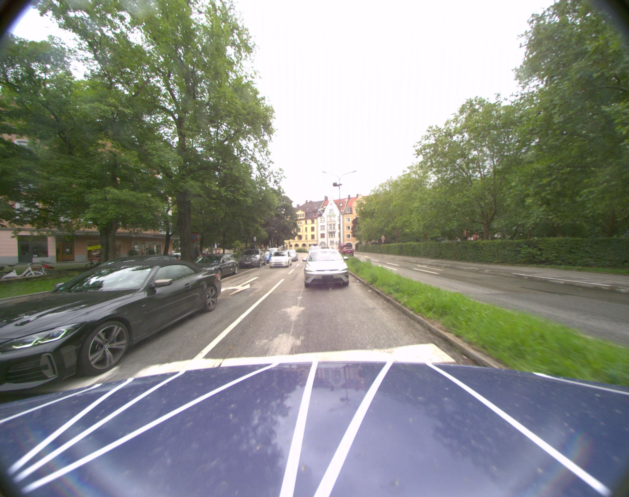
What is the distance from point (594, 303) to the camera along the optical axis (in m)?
6.48

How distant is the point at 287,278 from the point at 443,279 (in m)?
8.27

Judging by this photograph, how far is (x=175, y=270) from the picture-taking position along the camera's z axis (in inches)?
192

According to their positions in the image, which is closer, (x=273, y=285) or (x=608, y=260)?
(x=273, y=285)

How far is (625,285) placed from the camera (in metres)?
8.44

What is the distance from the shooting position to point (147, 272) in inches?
169

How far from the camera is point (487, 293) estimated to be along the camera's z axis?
797 centimetres

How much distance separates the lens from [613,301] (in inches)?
265

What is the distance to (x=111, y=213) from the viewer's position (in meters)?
11.6

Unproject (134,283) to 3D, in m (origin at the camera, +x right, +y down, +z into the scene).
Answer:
(-3.97, 0.70, 4.83)

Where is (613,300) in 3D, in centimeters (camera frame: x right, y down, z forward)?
(915, 152, 679)

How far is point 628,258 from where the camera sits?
1076 cm

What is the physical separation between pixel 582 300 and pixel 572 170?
40.0 feet

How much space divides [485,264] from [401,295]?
630 inches

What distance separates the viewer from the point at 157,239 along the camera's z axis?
37.3 m

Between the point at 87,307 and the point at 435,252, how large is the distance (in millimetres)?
27123

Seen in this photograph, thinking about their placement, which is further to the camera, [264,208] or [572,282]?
[264,208]

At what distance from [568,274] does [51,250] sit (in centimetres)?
4814

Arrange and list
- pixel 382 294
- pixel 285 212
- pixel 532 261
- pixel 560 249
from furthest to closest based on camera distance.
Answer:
pixel 285 212, pixel 532 261, pixel 560 249, pixel 382 294

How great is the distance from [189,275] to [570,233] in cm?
5698

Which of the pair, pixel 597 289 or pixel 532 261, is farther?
pixel 532 261

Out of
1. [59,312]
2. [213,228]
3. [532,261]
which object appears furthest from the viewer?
[213,228]

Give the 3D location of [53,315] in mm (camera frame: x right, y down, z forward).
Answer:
(-3465, 849, 2923)
